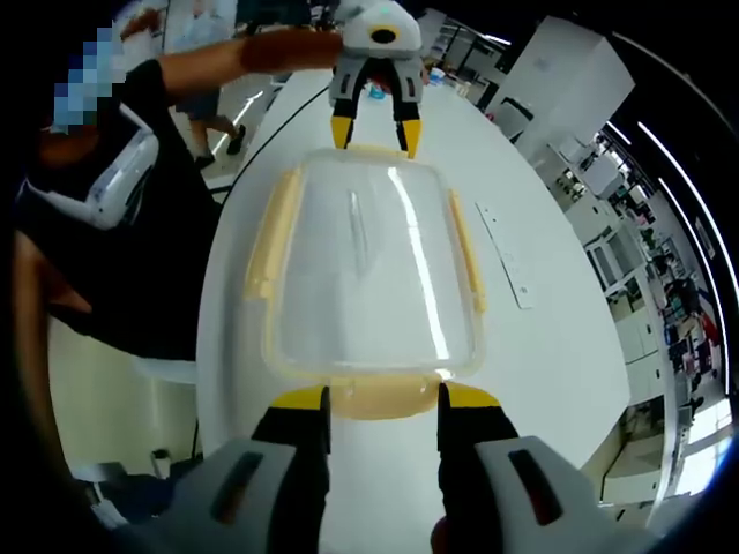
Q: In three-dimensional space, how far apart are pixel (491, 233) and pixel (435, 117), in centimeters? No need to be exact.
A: 68
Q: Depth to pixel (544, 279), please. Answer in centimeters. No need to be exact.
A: 53
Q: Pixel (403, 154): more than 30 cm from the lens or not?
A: no
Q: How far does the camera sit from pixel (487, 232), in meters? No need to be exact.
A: 0.54
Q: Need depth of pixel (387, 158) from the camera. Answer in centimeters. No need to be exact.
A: 22
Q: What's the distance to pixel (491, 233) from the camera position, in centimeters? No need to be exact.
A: 54
